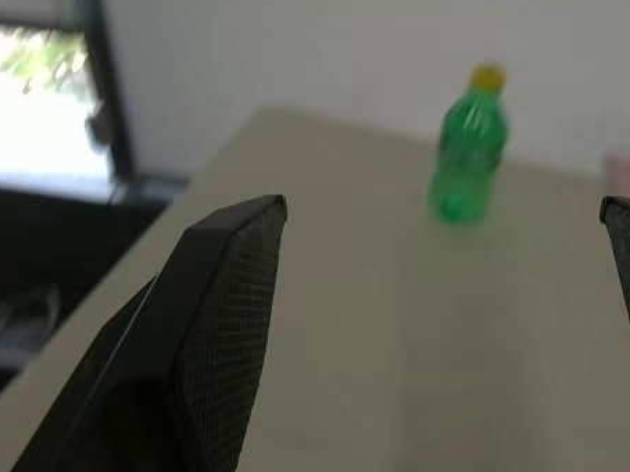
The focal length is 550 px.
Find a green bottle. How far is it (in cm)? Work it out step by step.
Pixel: (471, 147)
Edge pixels: (451, 222), (491, 63)
Apparent size = √((491 - 451)² + (222 - 63)²) = 164 px
Physical size ≈ 16.3 cm
Distance from the camera = focal length · physical size / apparent size = 550 · 16.3 / 164 = 54.7 cm
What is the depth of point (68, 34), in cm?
80.7
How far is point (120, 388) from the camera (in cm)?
5.6
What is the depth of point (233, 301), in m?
0.074
